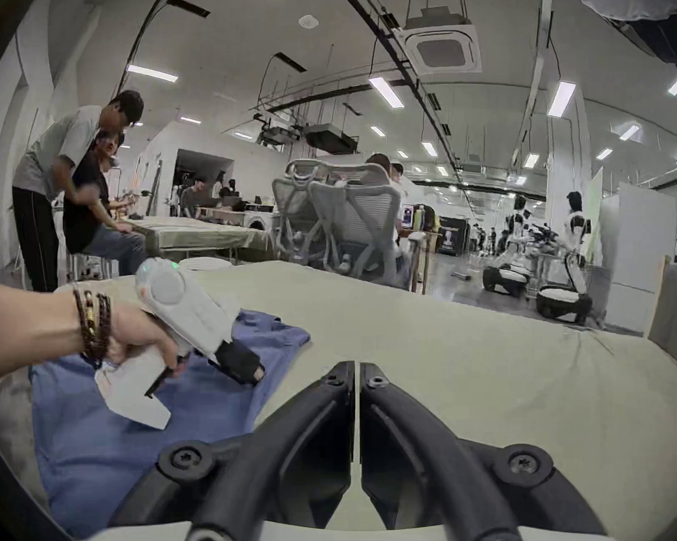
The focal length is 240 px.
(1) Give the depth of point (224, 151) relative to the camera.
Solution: 235.4 inches
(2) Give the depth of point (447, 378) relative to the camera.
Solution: 15.2 inches
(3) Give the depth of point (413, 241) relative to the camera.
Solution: 51.2 inches
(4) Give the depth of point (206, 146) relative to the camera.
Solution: 218.0 inches
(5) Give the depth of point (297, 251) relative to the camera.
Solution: 66.7 inches
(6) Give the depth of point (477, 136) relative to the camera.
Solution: 242.6 inches
